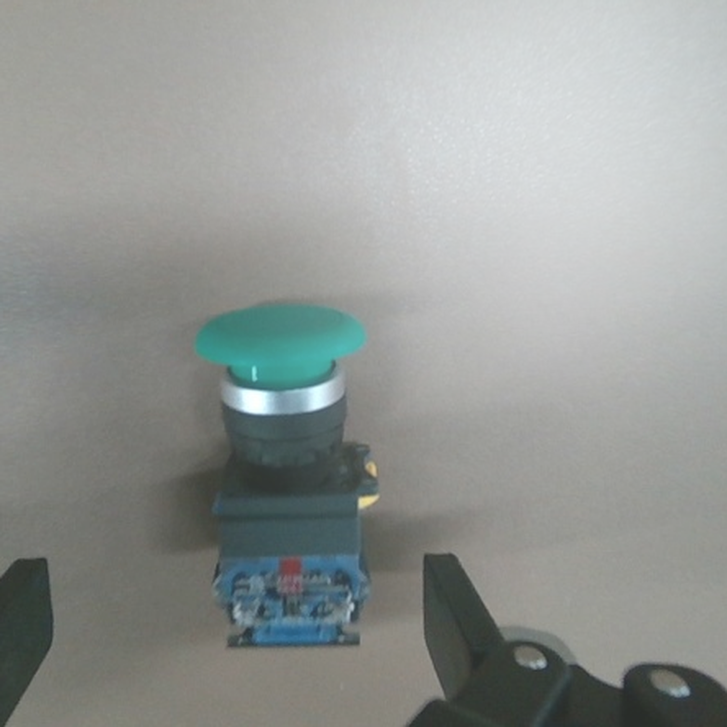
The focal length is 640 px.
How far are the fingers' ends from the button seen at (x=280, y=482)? Around 34 millimeters
